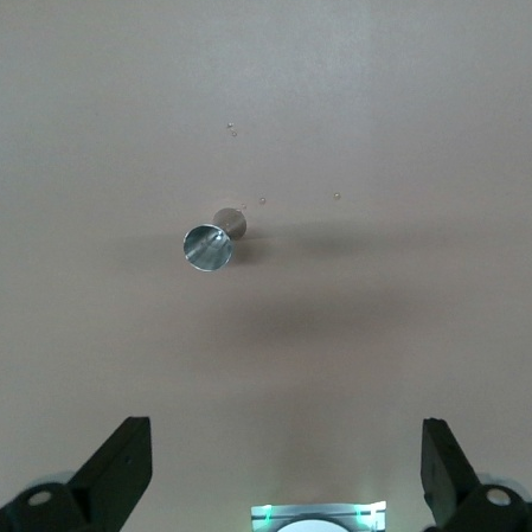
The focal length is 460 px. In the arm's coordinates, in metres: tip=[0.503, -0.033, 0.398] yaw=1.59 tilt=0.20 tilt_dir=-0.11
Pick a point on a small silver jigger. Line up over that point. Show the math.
Small silver jigger: at (215, 242)
Going straight down, the gripper lands at: (318, 207)
Error right in the image ≈ -0.100 m
Error up in the image ≈ -0.014 m
Image right, in the arm's axes = (cos(yaw), sin(yaw)) = (cos(1.59), sin(1.59)) = (-0.019, 1.000)
Image up, in the arm's axes = (-sin(yaw), cos(yaw)) = (-1.000, -0.019)
Move = error right × image right + error up × image up = -0.100 × (-0.019, 1.000) + (-0.014) × (-1.000, -0.019) = (0.016, -0.100) m
Target = tip + move = (0.503, -0.033) + (0.016, -0.100) = (0.519, -0.133) m
Length of the move = √(0.016² + (-0.100)²) = 0.101 m
Lined up before moving (within 0.02 m)? 0.101 ≥ 0.02, so no
